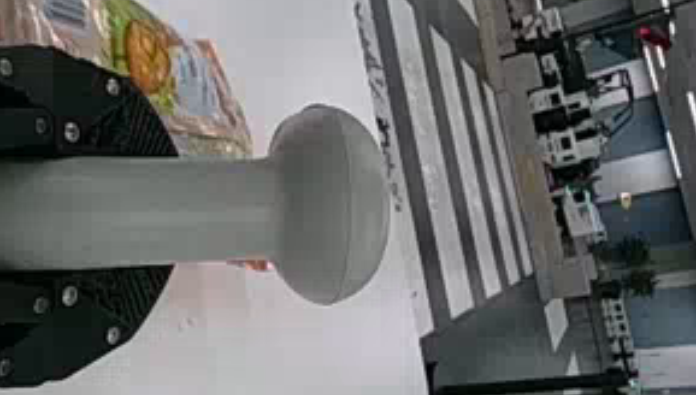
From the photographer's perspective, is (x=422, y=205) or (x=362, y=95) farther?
(x=422, y=205)

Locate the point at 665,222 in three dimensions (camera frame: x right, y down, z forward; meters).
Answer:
(8.303, 0.665, 13.700)

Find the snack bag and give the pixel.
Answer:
[80,15]

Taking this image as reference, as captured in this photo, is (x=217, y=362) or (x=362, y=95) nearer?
(x=217, y=362)

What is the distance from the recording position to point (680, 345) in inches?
530.59

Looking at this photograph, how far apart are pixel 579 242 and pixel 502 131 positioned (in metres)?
3.97

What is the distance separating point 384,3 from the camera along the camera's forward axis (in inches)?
132.55

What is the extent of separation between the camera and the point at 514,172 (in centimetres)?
649.3

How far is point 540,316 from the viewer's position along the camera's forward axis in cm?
590.4

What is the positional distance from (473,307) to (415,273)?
3.392 ft

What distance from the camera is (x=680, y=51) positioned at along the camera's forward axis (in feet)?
30.63

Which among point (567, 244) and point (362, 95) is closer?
point (362, 95)

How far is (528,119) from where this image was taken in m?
7.57

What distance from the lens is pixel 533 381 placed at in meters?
2.49

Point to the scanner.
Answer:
(333, 205)

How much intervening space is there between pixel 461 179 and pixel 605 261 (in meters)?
11.99

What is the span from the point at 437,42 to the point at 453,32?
2.877ft

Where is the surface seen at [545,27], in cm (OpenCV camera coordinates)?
(325.5, -280.4, 871.6)

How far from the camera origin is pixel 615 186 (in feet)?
47.08
